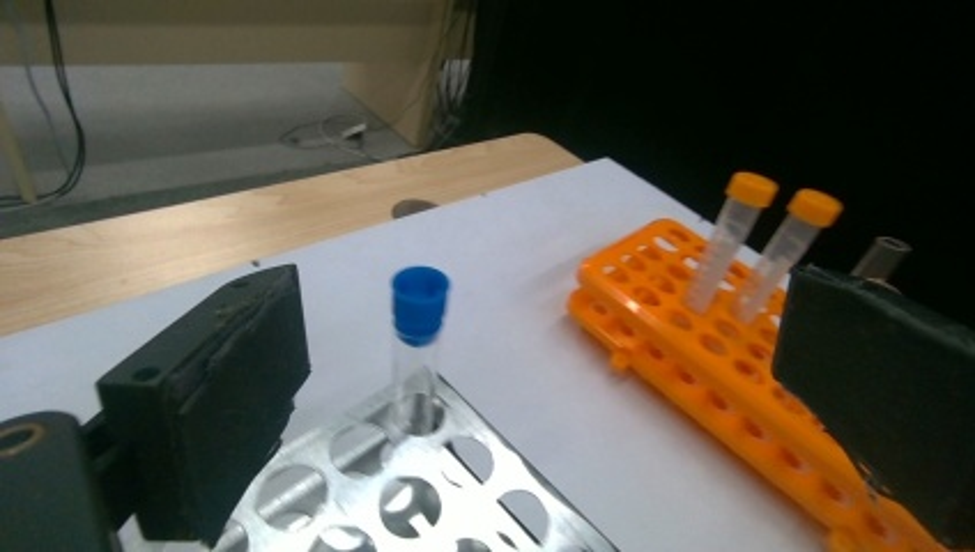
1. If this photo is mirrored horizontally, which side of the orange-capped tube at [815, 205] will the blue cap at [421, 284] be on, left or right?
right
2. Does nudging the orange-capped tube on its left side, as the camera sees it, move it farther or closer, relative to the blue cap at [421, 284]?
farther
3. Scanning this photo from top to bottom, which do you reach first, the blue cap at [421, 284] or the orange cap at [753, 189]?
the orange cap
